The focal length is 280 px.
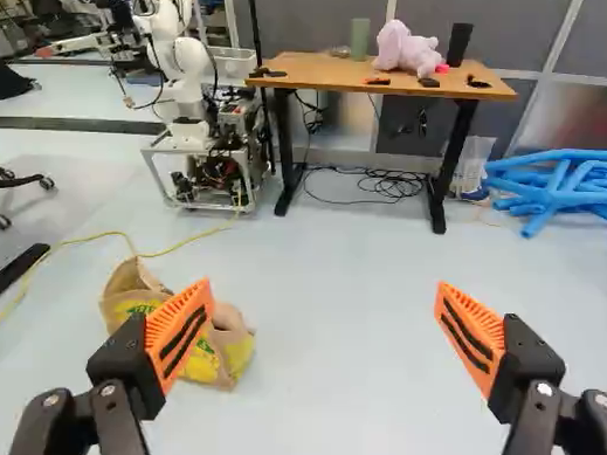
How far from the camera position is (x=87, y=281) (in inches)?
51.41

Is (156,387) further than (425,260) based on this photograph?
No

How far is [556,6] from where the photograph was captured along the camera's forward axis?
125.1 centimetres

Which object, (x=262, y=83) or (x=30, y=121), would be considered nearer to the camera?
(x=262, y=83)

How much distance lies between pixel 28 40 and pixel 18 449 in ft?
28.23

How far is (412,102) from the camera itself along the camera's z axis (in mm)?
1622

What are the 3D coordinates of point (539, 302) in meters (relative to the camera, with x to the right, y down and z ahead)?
(0.992, 0.315, 1.094)

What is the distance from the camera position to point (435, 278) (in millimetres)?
1219

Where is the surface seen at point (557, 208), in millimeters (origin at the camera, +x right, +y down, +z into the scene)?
(1362, -100, 1393)

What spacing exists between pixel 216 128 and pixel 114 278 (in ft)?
2.80

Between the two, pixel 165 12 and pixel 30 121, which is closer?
pixel 165 12

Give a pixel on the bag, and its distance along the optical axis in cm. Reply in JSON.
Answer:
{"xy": [227, 347], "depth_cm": 80.0}

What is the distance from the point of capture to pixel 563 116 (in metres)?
1.52

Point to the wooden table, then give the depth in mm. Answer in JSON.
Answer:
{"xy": [324, 73], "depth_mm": 1217}

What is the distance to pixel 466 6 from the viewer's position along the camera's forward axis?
53.35 inches

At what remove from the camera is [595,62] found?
1.33m

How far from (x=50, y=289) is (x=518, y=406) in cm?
168.5

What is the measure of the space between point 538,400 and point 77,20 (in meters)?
7.92

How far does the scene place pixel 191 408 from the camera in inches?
35.06
